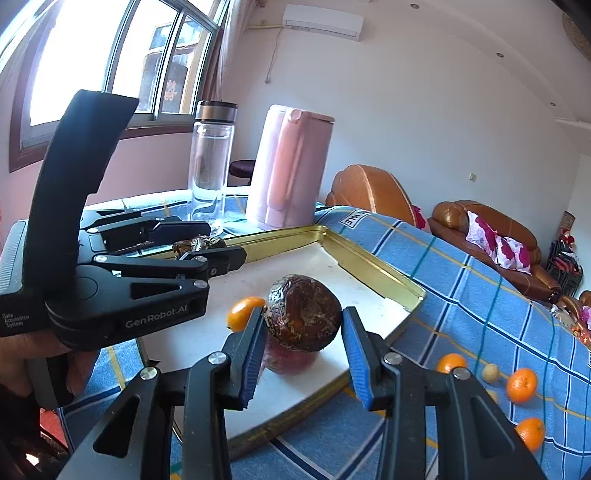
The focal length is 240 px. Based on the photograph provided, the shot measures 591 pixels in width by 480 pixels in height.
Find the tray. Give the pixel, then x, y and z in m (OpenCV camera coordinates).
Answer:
(371,272), at (0.106, 0.044, 0.313)

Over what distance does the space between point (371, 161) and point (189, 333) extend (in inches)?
97.84

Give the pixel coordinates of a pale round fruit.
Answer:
(492, 372)

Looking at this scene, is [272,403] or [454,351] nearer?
[272,403]

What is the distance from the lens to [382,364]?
67 mm

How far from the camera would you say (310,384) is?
0.170 metres

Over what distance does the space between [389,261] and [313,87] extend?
2.317 metres

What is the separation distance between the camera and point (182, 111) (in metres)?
1.751

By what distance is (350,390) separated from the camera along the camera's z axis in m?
0.173

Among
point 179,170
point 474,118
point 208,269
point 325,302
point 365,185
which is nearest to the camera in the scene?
point 325,302

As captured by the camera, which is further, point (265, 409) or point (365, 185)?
point (365, 185)

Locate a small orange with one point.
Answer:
(244, 313)

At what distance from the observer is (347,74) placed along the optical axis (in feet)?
6.398

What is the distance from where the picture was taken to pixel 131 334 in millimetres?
78

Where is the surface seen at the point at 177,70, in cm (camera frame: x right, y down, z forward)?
(-101.5, -146.0, 144.6)

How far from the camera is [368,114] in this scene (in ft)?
6.928

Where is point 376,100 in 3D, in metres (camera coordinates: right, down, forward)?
(0.815, -1.450, 2.033)

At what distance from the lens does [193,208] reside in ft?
1.168

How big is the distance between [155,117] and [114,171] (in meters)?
0.541

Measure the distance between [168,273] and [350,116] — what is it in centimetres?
248.8
